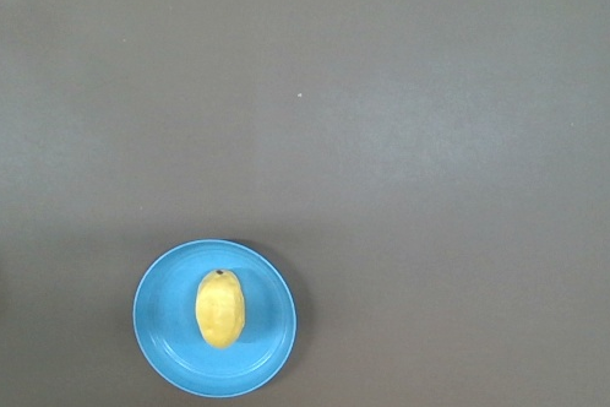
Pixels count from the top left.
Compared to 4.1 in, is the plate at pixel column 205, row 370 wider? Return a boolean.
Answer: True
